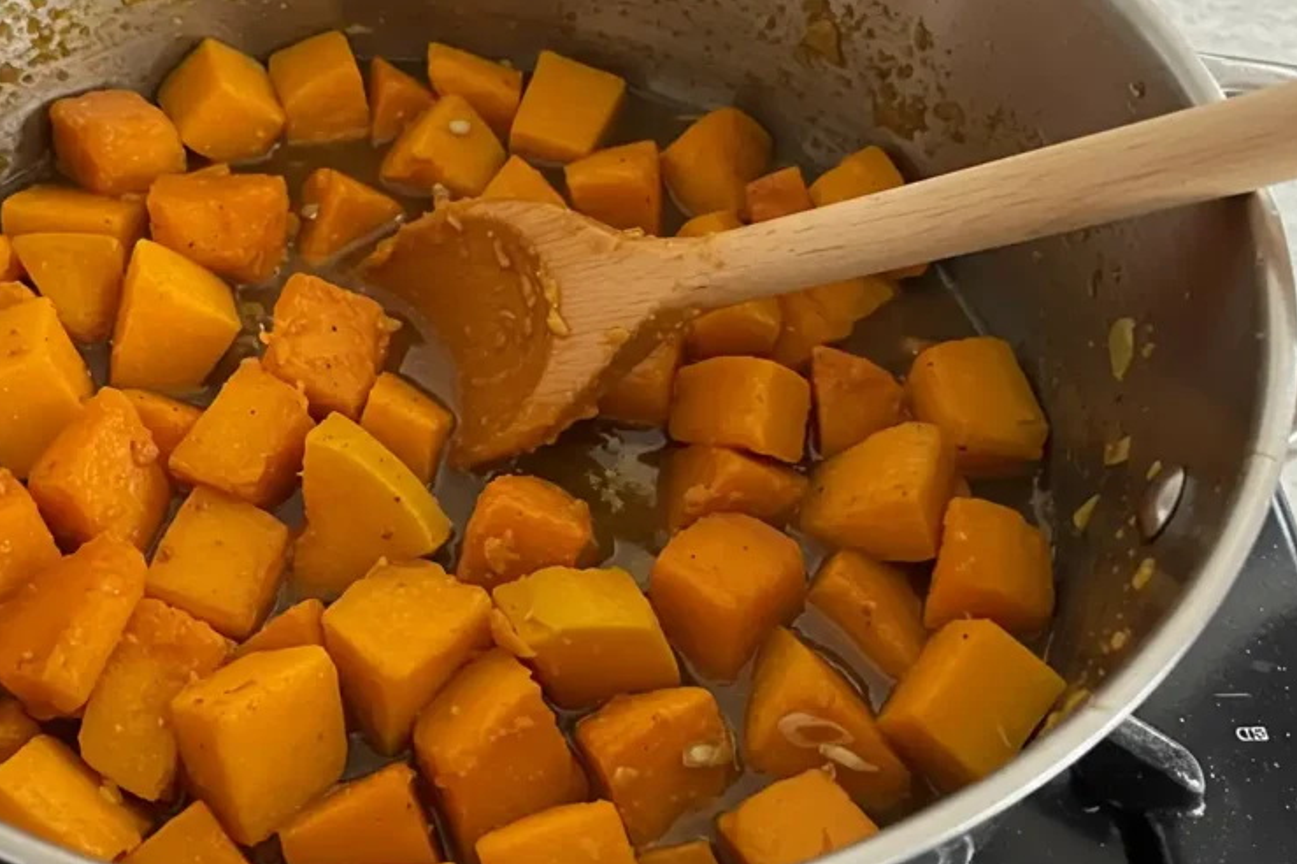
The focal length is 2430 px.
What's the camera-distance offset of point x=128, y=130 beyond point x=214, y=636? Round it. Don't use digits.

Six centimetres.

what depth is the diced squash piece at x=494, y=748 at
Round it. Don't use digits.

Forty centimetres.

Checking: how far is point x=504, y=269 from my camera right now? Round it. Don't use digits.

Forty-five centimetres.

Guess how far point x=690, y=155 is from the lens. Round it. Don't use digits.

Forty-nine centimetres.

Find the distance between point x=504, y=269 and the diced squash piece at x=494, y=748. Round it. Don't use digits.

Ten centimetres.

